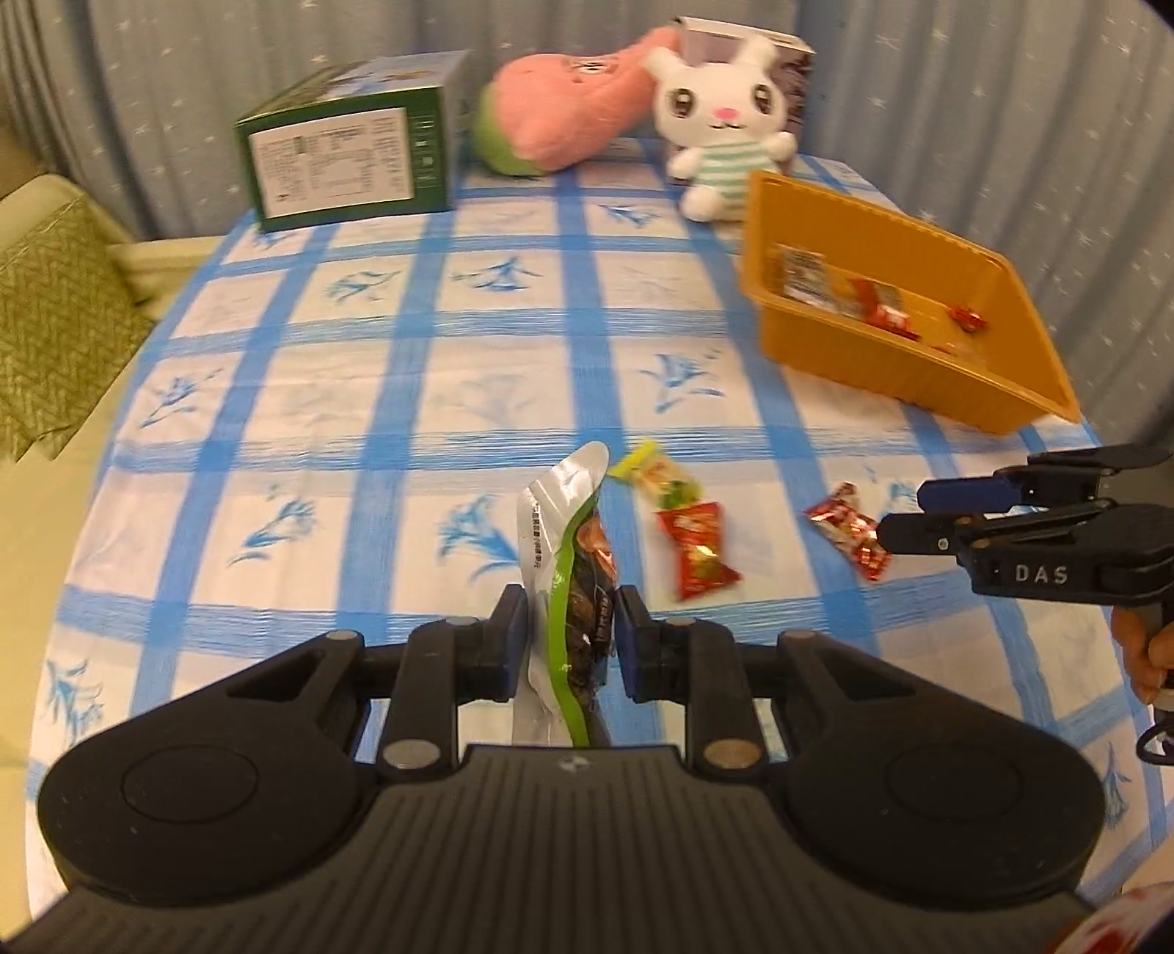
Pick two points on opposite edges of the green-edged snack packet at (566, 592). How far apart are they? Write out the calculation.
Real span: about 2.2 cm
Edge pixels: (527, 592), (613, 594)
Span in the image = sqrt((613 - 527)^2 + (594 - 592)^2) = 86 px
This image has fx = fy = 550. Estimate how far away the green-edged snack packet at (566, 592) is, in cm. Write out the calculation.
Depth = focal length * real span / span in the image = 550 * 2.2 / 86 = 14.1 cm
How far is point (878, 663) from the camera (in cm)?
7.8
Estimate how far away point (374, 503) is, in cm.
27.7
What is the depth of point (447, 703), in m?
0.072
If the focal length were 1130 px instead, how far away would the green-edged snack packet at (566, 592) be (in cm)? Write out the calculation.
Depth = focal length * real span / span in the image = 1130 * 2.2 / 86 = 28.9 cm
